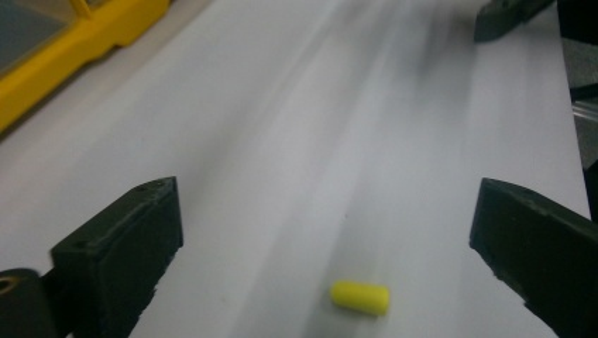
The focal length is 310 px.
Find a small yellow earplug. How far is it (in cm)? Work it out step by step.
Position in the image: (360, 297)
Edges: (330, 293), (388, 302)
Size in pixels = √((388 − 330)² + (302 − 293)²) = 59 px
Actual size ≈ 2.5 cm
Depth = focal length × actual size / size in pixels = 310 × 2.5 / 59 = 13.1 cm
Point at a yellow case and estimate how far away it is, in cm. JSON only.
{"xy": [109, 24], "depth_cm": 20.2}
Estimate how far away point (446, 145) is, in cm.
19.5
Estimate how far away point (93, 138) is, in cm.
17.9
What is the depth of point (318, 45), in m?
0.24
